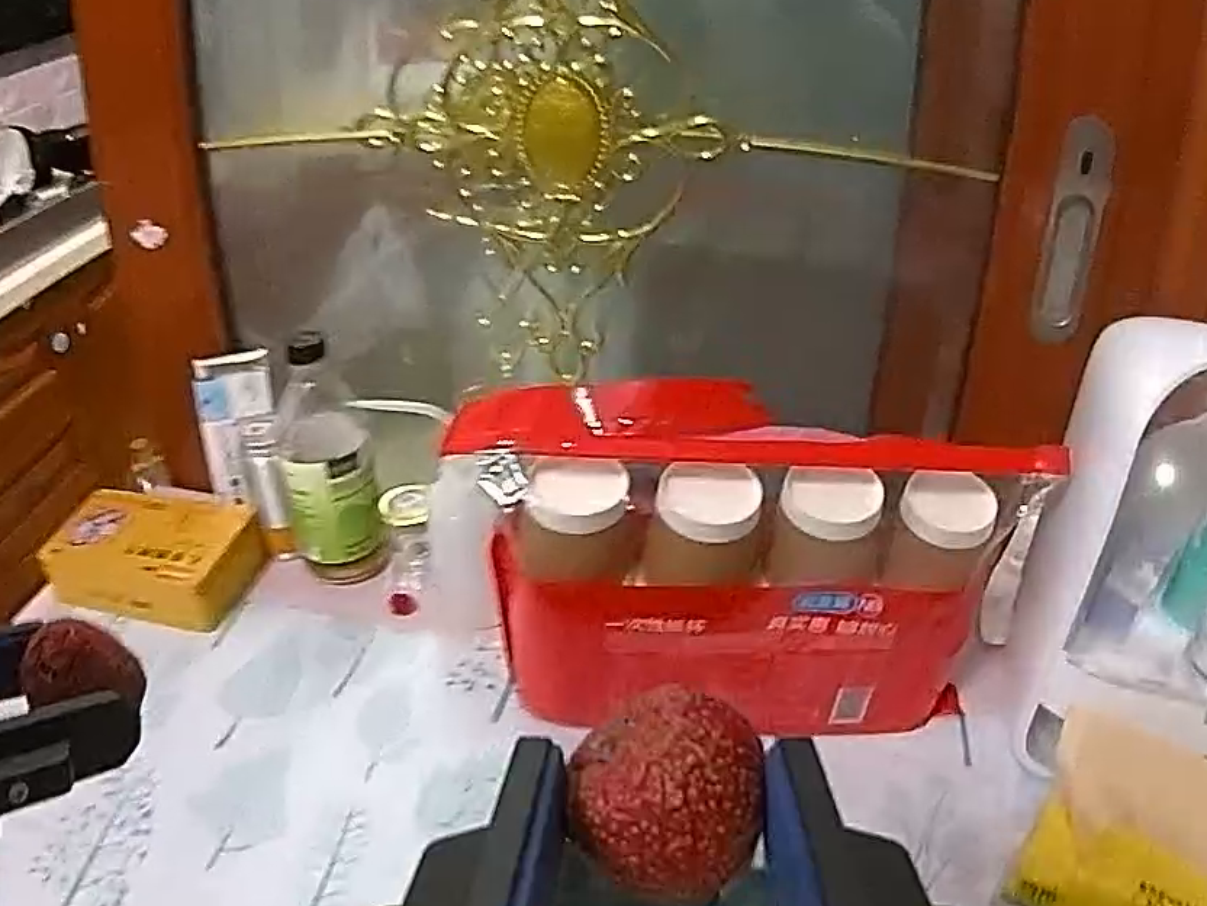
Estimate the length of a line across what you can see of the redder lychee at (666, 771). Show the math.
True span: about 3.2 cm
Opposite edges: (666, 686), (666, 899)
Apparent span = 899 - 686 = 213 px
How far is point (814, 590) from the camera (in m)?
0.473
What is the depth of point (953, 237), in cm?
56.8
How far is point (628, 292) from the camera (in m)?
0.629
